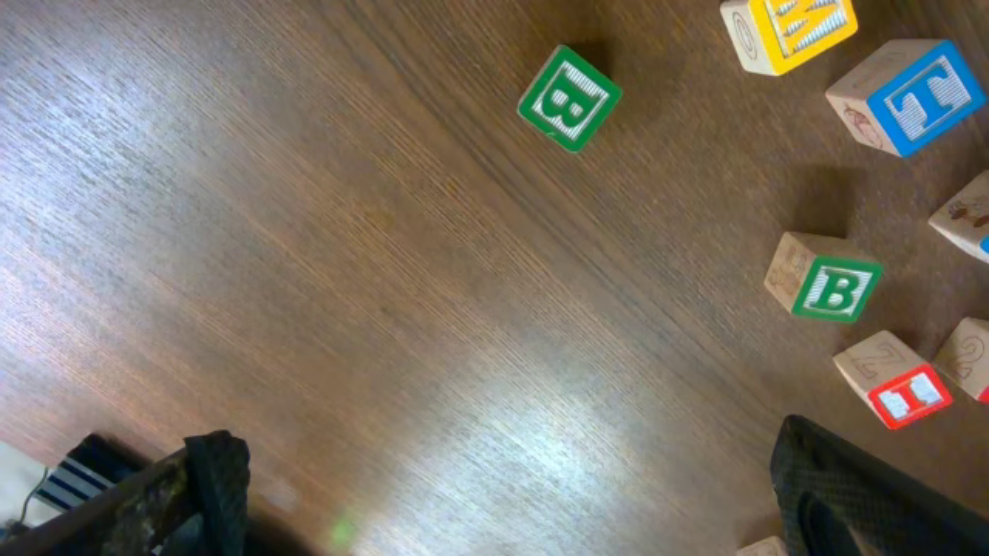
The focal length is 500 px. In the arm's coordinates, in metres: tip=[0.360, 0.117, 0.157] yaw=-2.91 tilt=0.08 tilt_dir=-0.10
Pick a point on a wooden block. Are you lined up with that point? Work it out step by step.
Wooden block: at (893, 380)
Going straight down, the gripper lands at: (520, 208)
Error right in the picture ≈ 0.181 m
Error up in the picture ≈ -0.068 m
Picture right, in the arm's axes = (cos(yaw), sin(yaw)) = (cos(-2.91), sin(-2.91)) = (-0.973, -0.230)
Picture up, in the arm's axes = (-sin(yaw), cos(yaw)) = (0.230, -0.973)
Move = error right × picture right + error up × picture up = 0.181 × (-0.973, -0.230) + (-0.068) × (0.230, -0.973) = (-0.192, 0.025) m
New position = tip + move = (0.360, 0.117) + (-0.192, 0.025) = (0.168, 0.142) m
Distance to move = √((-0.192)² + 0.025²) = 0.194 m
Lined up (within 0.02 m)? 0.194 ≥ 0.02, so no
